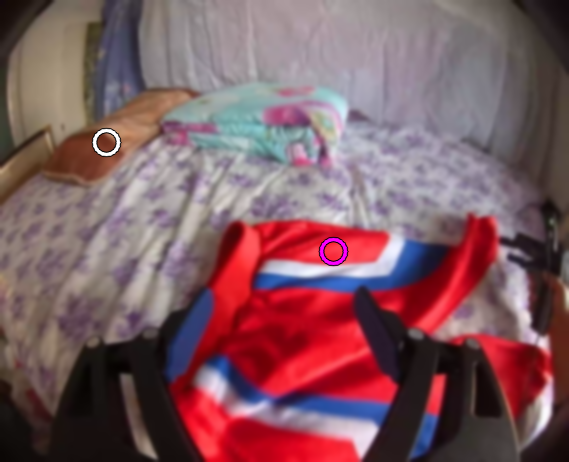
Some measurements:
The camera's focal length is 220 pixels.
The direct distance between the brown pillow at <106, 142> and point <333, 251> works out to 55.1cm.
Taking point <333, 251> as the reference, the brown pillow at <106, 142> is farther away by 11.5cm.
